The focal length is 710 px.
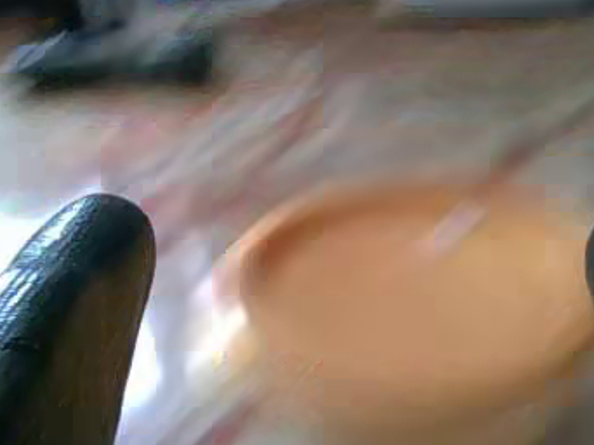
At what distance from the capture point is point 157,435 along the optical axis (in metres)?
0.25

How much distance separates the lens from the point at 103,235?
93 millimetres

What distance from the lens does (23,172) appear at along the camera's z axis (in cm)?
49.6

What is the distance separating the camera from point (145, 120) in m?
0.56

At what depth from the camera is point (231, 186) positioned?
43.2cm

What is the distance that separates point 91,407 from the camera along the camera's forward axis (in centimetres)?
8.0

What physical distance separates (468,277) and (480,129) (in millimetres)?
251

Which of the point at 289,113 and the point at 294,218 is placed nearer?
the point at 294,218

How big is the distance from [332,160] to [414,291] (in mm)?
225

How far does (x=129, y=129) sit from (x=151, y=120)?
2.3cm

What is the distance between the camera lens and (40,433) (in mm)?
67

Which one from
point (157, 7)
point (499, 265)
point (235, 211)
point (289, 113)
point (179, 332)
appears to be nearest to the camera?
point (499, 265)

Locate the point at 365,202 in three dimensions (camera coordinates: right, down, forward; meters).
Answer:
(0.027, -0.008, 0.277)

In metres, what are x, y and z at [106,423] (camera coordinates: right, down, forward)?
(-0.023, 0.024, 0.086)

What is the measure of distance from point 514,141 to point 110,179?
10.19 inches

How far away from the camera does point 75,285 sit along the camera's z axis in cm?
7.9

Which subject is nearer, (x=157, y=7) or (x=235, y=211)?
(x=235, y=211)

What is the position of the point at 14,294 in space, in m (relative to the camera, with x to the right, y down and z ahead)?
(-0.029, 0.007, 0.075)

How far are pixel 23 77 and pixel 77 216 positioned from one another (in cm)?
66.9

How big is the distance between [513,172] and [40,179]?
303mm

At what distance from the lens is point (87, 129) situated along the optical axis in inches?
22.05

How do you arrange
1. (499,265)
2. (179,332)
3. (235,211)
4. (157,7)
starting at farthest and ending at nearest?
(157,7) > (235,211) > (179,332) > (499,265)

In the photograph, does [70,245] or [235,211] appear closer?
[70,245]
